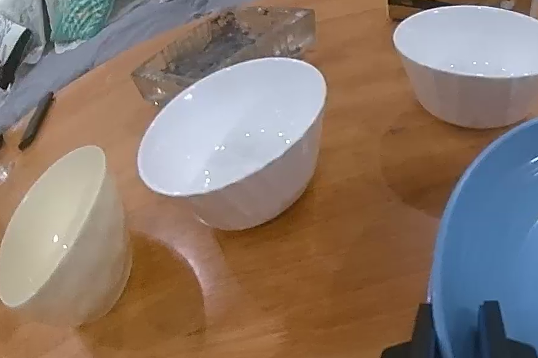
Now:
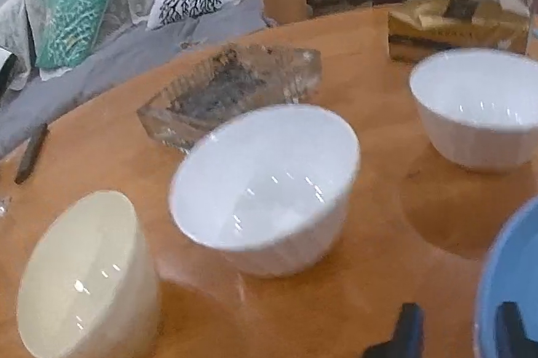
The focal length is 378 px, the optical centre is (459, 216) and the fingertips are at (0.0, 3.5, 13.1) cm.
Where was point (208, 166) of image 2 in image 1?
[180, 119]
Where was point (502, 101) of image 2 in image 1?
[492, 55]
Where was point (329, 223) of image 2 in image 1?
[290, 173]
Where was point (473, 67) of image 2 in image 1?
[463, 19]
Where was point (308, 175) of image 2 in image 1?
[281, 129]
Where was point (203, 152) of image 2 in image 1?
[176, 105]
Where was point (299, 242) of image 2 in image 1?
[255, 191]
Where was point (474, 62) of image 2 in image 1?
[464, 14]
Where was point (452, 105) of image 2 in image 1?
[443, 60]
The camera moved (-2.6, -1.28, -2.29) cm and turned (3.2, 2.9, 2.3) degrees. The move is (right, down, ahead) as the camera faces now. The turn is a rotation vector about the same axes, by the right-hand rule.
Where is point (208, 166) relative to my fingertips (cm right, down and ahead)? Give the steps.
Match in image 1: (180, 119)
Lens distortion: too large to triangulate
Estimated depth ≈ 20.8 cm
Right of the camera ≈ -16.6 cm
Down from the camera ≈ -3.3 cm
Offset = (right, down, depth) − fingertips = (-16.6, -3.3, 20.8) − (0.0, 3.5, 13.1) = (-16.6, -6.8, 7.7) cm
Would the fingertips close on that exact spot? no
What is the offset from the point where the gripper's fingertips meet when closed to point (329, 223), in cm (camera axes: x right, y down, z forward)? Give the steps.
Match in image 1: (290, 173)
Lens distortion: too large to triangulate
Estimated depth ≈ 19.4 cm
Right of the camera ≈ -6.9 cm
Down from the camera ≈ 0.4 cm
Offset = (right, down, depth) − fingertips = (-6.9, 0.4, 19.4) − (0.0, 3.5, 13.1) = (-6.9, -3.1, 6.3) cm
Would the fingertips close on that exact spot? no
